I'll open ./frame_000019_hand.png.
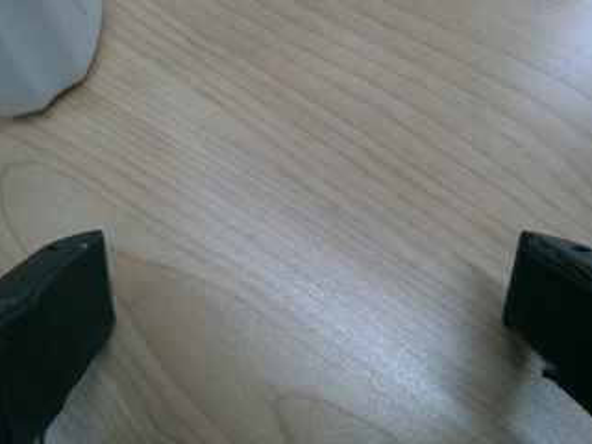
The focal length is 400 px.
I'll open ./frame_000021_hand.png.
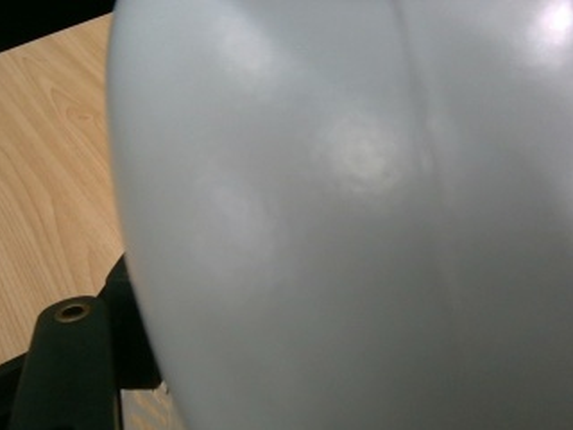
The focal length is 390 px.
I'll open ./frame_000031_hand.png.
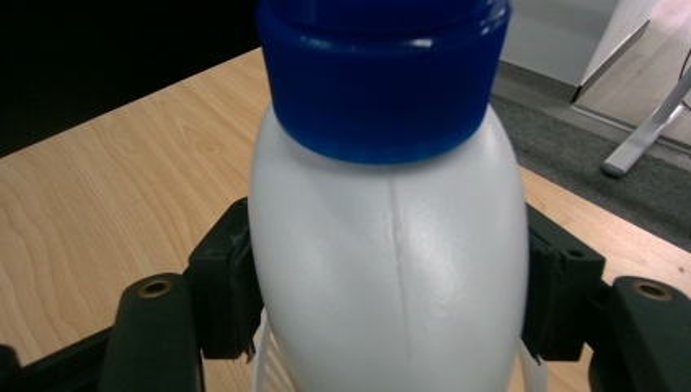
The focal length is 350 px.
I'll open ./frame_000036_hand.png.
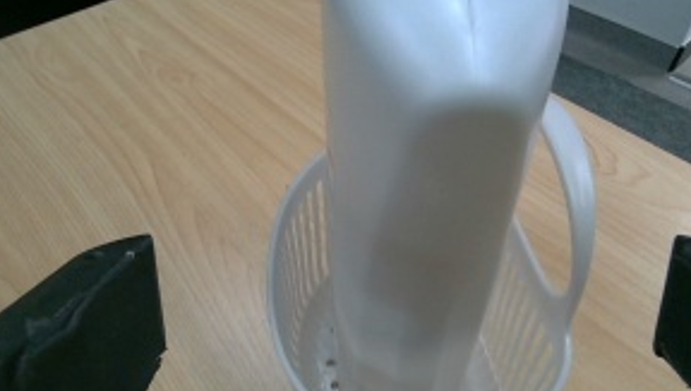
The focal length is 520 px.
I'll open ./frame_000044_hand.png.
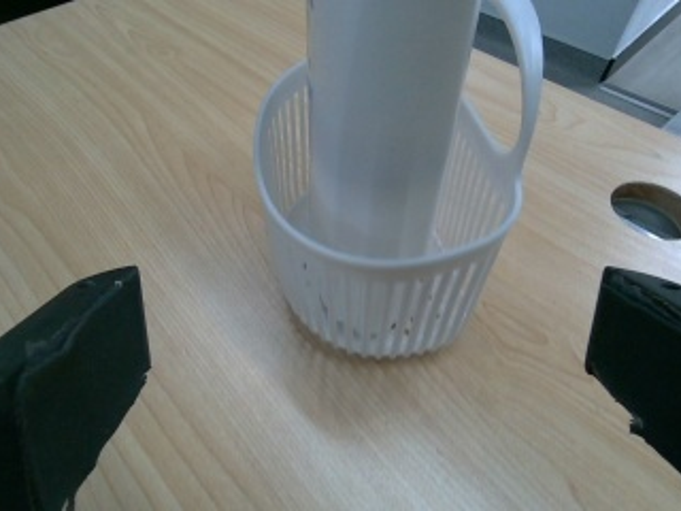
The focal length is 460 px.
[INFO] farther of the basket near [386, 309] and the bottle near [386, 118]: the basket
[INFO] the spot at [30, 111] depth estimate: 14 inches
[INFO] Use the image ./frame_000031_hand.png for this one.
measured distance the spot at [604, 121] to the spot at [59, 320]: 63 inches
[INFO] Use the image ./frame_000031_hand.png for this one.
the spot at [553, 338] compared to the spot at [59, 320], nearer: the spot at [553, 338]
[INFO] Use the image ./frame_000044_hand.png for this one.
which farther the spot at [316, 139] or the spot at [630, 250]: the spot at [630, 250]
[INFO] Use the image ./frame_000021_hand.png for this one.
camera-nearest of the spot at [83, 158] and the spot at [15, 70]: the spot at [83, 158]
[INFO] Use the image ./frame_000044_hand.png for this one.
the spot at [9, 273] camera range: 10 inches
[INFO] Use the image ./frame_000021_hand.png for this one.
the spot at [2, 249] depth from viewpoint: 10 inches
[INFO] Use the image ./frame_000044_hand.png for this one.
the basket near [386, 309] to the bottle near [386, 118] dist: 3 inches
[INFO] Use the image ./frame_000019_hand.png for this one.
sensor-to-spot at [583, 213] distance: 4 inches
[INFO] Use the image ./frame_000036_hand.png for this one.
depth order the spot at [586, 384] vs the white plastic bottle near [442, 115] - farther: the spot at [586, 384]
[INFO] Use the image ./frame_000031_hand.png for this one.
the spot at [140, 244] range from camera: 12 inches
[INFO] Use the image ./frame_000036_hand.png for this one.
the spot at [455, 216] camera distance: 4 inches
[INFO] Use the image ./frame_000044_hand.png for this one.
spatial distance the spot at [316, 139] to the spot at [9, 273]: 8 inches
